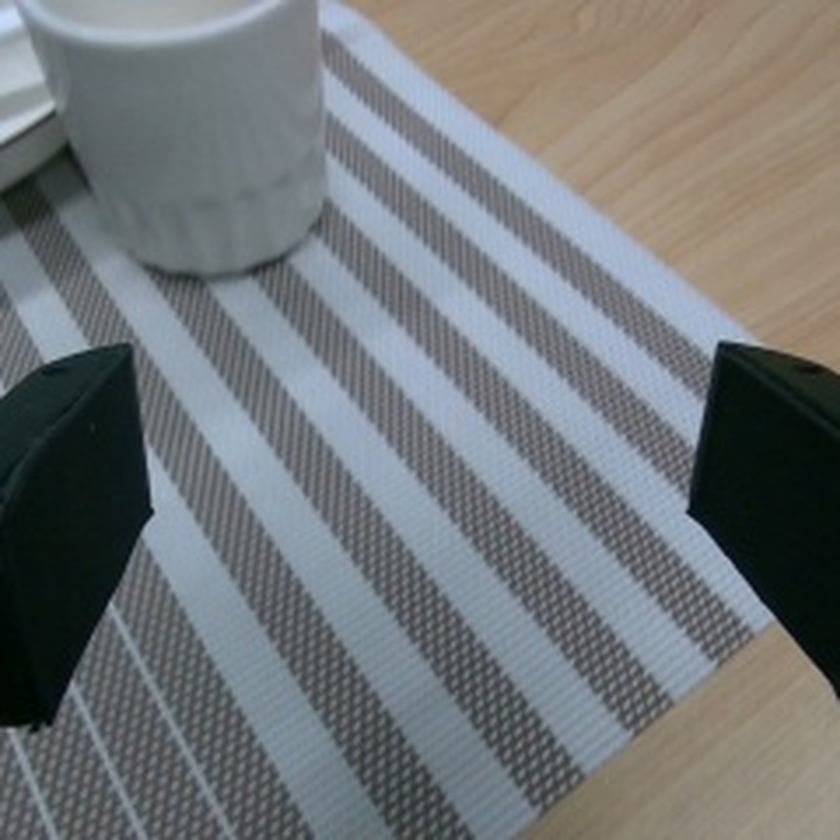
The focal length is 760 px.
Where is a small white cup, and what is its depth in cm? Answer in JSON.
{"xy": [183, 78], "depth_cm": 15.3}
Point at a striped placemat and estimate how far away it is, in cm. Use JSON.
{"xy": [432, 596], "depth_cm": 15.5}
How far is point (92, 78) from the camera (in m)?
0.155
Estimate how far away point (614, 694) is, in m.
0.144
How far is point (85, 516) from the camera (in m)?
0.086
